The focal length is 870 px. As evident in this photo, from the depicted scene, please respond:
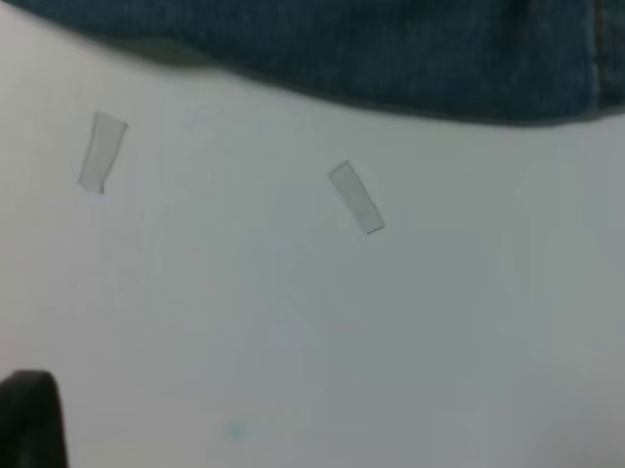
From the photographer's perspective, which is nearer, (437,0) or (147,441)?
(437,0)

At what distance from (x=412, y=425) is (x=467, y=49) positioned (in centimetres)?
15.5

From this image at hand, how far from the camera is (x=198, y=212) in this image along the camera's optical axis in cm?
36.1

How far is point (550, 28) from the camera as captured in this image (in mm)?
329

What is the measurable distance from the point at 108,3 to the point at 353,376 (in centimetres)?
17.4

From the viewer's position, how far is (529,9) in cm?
32.7

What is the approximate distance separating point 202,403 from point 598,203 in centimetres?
18.2

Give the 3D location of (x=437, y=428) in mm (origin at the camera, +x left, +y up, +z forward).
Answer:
(-52, -81, 365)

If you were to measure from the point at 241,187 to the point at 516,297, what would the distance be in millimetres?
121

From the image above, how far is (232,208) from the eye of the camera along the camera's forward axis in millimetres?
360

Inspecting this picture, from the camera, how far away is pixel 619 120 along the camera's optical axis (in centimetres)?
34.8

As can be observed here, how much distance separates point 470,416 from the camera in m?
0.36

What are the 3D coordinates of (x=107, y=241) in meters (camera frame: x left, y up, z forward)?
(0.083, -0.003, 0.365)

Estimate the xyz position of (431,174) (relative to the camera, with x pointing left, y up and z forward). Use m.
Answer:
(-0.048, 0.024, 0.355)

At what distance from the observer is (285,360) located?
366 millimetres

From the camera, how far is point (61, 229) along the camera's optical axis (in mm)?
365

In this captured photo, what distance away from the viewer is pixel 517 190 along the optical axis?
1.159 ft

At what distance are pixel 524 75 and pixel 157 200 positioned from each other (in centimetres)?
15.5

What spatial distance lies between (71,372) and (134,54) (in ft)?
0.43
